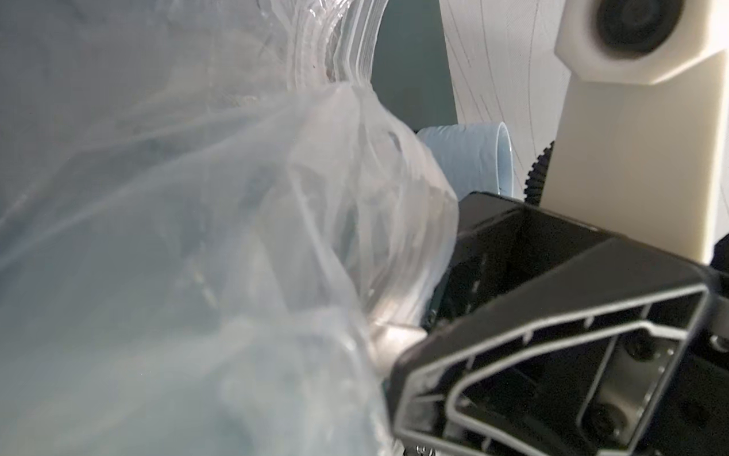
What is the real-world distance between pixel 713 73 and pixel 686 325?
6.1 cm

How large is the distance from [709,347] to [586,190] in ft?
0.18

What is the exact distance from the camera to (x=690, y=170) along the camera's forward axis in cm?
11.6

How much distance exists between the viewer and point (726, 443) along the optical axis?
104 millimetres

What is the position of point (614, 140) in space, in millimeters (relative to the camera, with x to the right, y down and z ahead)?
(80, -26, 129)

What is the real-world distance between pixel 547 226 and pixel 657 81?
0.163 feet

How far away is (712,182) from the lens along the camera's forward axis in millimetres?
113

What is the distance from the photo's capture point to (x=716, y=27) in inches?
3.82

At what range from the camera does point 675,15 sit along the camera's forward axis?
99 mm

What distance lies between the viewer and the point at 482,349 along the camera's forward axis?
0.09 metres

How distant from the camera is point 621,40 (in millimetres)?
109

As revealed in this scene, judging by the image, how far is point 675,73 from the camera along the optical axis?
106 millimetres

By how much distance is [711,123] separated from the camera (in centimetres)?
10.9

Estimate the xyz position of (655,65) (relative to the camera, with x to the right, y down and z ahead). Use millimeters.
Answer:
(76, -39, 106)

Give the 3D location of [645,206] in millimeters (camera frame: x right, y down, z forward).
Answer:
(88, -6, 127)
